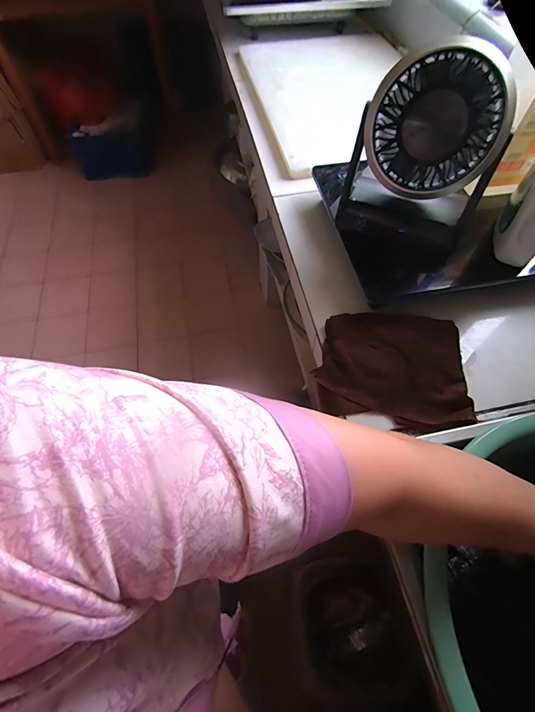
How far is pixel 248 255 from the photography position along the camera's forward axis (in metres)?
1.534

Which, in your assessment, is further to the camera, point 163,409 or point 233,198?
point 233,198

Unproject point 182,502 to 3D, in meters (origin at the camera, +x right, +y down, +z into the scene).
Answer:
(-0.035, 0.061, 0.144)

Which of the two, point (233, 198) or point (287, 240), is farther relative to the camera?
point (233, 198)

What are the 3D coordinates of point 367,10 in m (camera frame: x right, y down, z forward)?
(0.267, -0.921, 0.927)

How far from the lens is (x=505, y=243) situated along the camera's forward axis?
449 millimetres

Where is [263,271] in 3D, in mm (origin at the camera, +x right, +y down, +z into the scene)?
(-15, -354, 1460)

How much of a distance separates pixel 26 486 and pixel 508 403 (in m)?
0.480

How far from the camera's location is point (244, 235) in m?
1.566

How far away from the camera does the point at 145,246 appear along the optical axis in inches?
63.74

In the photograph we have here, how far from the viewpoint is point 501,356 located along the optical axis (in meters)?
0.451

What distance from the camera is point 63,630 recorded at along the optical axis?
0.118 metres

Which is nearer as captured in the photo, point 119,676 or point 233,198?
point 119,676

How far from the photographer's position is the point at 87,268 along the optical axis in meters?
1.608

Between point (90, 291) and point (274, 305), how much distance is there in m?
0.874

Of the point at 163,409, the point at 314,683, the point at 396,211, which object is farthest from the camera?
the point at 314,683

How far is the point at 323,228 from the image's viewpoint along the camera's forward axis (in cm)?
58.1

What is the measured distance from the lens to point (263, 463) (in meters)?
0.178

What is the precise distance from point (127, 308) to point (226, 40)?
1067 millimetres

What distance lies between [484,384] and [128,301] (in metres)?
1.512

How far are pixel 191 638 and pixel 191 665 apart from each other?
1.5cm

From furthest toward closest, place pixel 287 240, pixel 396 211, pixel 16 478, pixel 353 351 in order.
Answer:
pixel 287 240 → pixel 396 211 → pixel 353 351 → pixel 16 478

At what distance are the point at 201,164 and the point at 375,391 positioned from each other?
5.829ft
